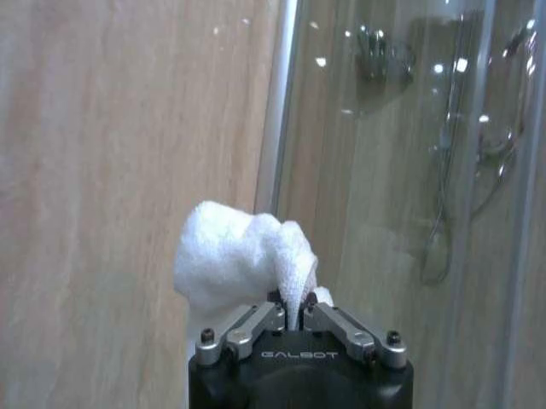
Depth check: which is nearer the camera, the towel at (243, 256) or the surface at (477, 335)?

the towel at (243, 256)

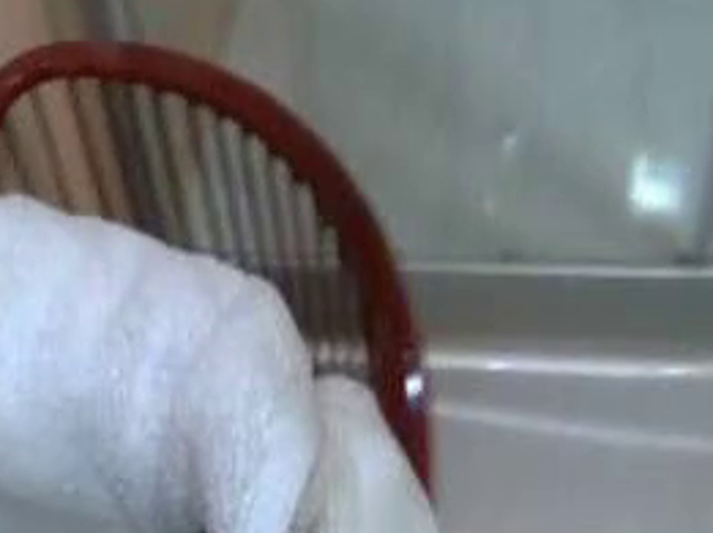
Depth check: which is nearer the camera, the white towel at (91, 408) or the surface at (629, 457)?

the white towel at (91, 408)

